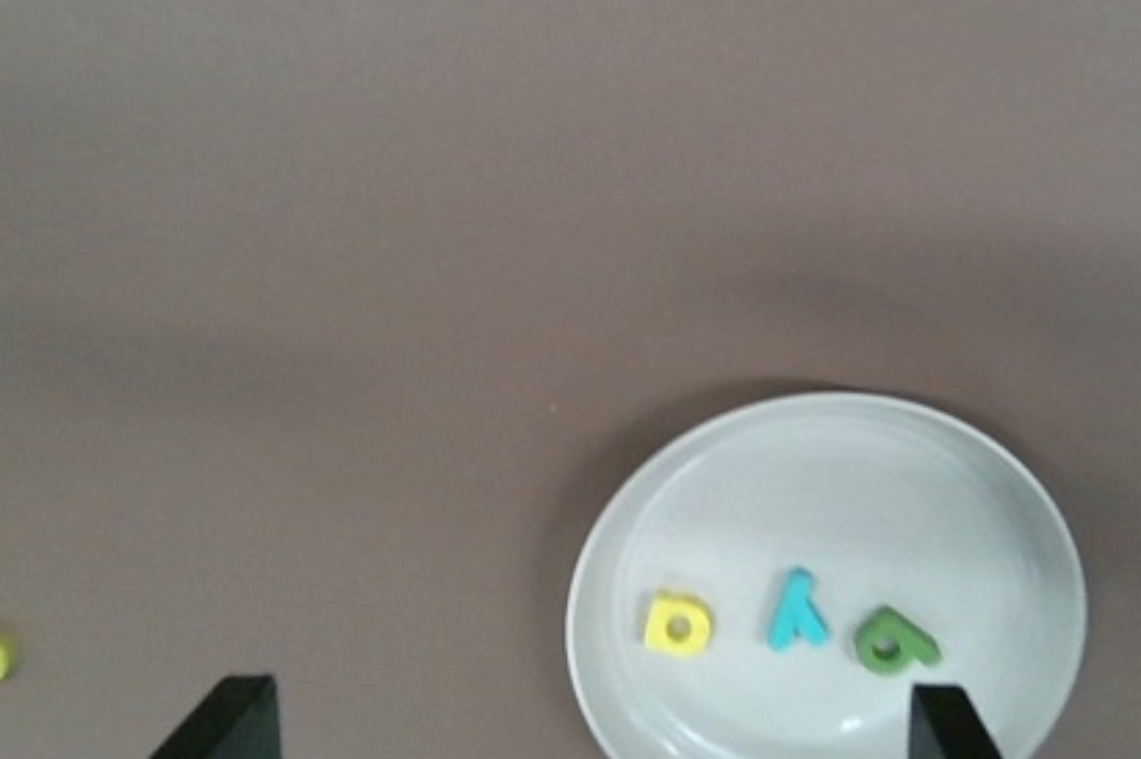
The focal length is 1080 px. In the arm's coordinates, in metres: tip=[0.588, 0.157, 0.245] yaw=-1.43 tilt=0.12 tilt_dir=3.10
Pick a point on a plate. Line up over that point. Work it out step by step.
Plate: at (823, 549)
Spot straight below the gripper: (653, 321)
Offset right in the picture ≈ 0.066 m
Offset up in the picture ≈ -0.093 m
Picture right, in the arm's axes = (cos(yaw), sin(yaw)) = (cos(-1.43), sin(-1.43)) = (0.140, -0.990)
Picture up, in the arm's axes = (-sin(yaw), cos(yaw)) = (0.990, 0.140)
Move = offset right · picture right + offset up · picture up = 0.066 · (0.140, -0.990) + (-0.093) · (0.990, 0.140) = (-0.083, -0.078) m
New position = tip + move = (0.588, 0.157) + (-0.083, -0.078) = (0.505, 0.079) m
Distance to move = √((-0.083)² + (-0.078)²) = 0.114 m
Already lined up (within 0.02 m)? 0.114 ≥ 0.02, so no
